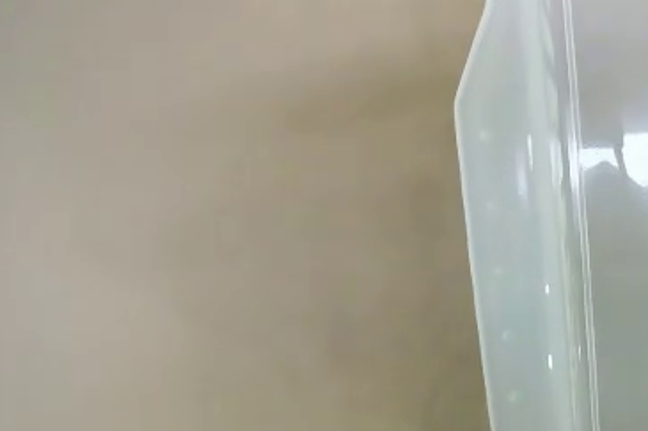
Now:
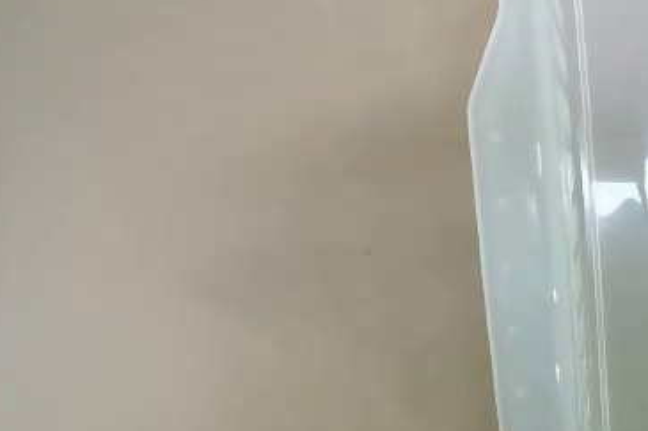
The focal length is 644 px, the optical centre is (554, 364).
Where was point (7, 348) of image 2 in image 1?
[180, 267]
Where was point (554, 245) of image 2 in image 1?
moved
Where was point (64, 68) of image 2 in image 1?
out of view
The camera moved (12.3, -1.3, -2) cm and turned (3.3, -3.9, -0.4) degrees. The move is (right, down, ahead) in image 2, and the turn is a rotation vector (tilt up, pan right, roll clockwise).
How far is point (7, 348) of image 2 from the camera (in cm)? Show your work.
Same point in image 1: (180, 267)
Lens distortion: too large to triangulate
Depth ≈ 19.1 cm
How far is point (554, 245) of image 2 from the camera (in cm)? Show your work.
Same point in image 1: it moved, so can't triangulate
Depth ≈ 9.5 cm
